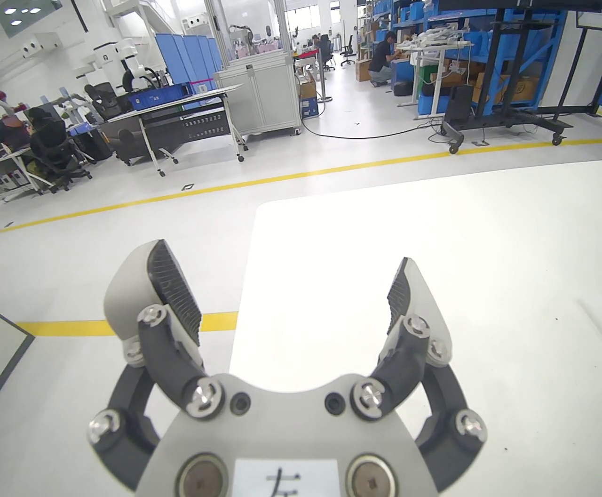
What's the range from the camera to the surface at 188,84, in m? 2.40
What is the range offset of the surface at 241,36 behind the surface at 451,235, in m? 2.13
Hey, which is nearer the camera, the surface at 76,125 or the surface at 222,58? surface at 222,58
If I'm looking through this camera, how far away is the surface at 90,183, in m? 3.18
